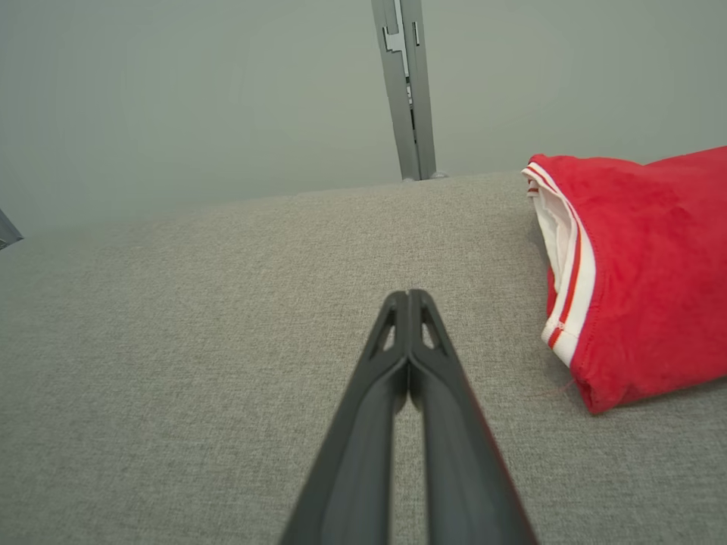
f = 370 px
**distance from camera to the surface at x=144, y=344?**
Close to 271 millimeters.

**what depth is the surface at x=126, y=319 at**
I'd estimate 299 millimeters.

**please estimate depth for the surface at x=329, y=170**
Approximately 714 millimeters.

**What's the range from the camera to the surface at x=364, y=33?**
Depth: 576 millimeters.

**Find the distance between the surface at x=330, y=393 and the camera.**
I'd estimate 204 millimeters.

**I want to know how far the surface at x=330, y=393 is from the surface at x=329, y=170.**
574 millimeters

**I'm trying to tell which is farther from the camera, the surface at x=564, y=430 or the surface at x=358, y=112.**
Farther: the surface at x=358, y=112

